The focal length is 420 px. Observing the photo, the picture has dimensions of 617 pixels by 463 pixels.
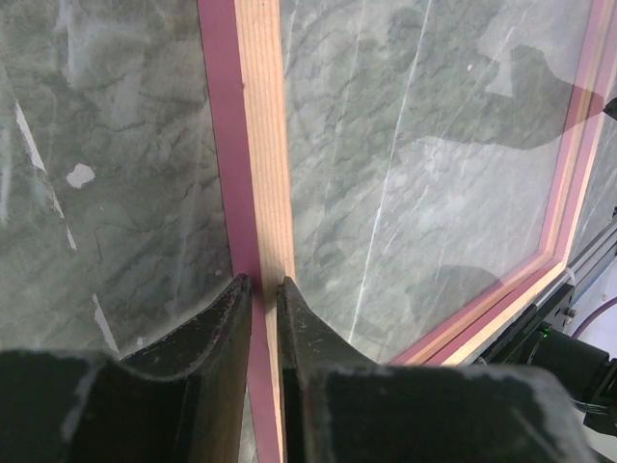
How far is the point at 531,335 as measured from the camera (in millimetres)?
435

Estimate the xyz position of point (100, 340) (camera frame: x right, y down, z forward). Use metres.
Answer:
(-0.068, 0.036, 0.130)

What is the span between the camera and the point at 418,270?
25.6 cm

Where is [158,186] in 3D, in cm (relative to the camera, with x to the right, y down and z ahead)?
(-4.8, -1.4, 12.9)

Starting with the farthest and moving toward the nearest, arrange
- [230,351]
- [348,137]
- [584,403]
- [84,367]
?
1. [584,403]
2. [348,137]
3. [230,351]
4. [84,367]

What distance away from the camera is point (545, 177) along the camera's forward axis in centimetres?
35.2

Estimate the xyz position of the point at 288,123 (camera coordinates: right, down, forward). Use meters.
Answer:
(-0.008, -0.040, 0.156)

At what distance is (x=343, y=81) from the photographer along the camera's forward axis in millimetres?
169

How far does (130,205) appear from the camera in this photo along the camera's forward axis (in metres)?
0.124

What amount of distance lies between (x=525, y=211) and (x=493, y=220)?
0.191ft

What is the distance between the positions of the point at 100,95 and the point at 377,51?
0.379ft

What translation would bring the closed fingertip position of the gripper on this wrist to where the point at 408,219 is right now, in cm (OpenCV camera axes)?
(7.0, -2.5, 8.4)

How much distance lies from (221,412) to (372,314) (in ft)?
0.554

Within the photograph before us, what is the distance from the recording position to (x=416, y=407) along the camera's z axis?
32 mm

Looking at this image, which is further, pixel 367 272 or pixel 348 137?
pixel 367 272

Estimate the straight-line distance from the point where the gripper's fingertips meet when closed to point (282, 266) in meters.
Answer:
0.009

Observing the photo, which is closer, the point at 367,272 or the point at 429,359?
the point at 367,272

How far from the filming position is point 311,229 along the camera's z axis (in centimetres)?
18.2

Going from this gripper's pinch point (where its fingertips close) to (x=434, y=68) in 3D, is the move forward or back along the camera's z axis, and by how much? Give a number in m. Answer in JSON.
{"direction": "forward", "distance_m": 0.059}

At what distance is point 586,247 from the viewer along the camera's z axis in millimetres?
524

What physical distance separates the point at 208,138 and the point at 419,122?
0.119 metres

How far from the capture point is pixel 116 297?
0.426ft

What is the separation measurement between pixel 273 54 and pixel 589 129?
32.9 centimetres

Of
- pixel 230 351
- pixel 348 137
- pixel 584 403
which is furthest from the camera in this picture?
pixel 584 403

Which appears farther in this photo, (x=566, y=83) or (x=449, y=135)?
(x=566, y=83)

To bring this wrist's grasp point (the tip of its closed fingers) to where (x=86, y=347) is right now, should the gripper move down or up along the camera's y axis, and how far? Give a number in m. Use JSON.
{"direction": "down", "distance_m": 0.019}

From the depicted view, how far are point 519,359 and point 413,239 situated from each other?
272 mm
